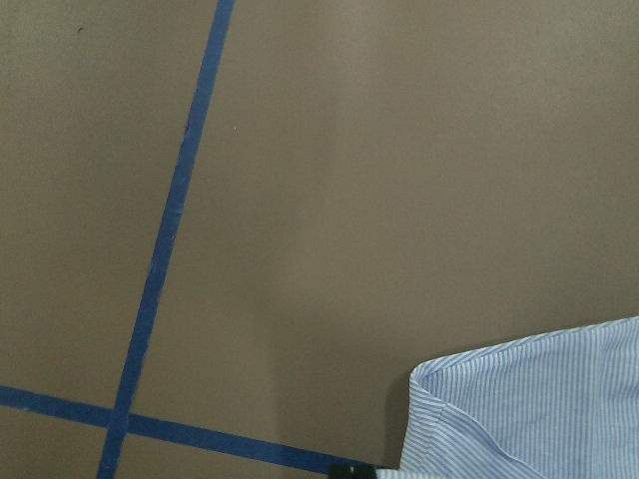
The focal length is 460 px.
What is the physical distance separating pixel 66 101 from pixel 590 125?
0.304m

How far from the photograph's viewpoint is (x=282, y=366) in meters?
0.248

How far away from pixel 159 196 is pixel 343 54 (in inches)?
5.32

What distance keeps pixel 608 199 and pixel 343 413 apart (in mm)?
191

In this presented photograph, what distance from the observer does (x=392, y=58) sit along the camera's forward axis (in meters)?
0.274

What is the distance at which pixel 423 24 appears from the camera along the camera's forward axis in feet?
0.910

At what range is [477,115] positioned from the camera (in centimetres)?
27.0

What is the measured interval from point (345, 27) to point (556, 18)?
0.128 meters

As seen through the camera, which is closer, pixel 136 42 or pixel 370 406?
pixel 370 406

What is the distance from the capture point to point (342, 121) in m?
0.268

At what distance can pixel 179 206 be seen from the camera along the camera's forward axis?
260 mm

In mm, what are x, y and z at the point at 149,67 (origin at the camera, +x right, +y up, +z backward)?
(-100, 102, -271)

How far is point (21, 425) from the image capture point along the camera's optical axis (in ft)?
0.794

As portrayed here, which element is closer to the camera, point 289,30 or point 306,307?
point 306,307

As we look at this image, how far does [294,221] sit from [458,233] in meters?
0.092

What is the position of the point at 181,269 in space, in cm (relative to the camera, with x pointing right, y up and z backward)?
(-7.6, -1.5, -25.5)

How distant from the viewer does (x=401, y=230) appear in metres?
0.260

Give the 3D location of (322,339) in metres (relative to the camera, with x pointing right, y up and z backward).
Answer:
(0.002, -0.053, -0.251)

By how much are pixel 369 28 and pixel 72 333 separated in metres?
0.242

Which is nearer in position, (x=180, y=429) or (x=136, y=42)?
(x=180, y=429)

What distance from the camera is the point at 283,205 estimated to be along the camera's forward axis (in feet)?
0.855
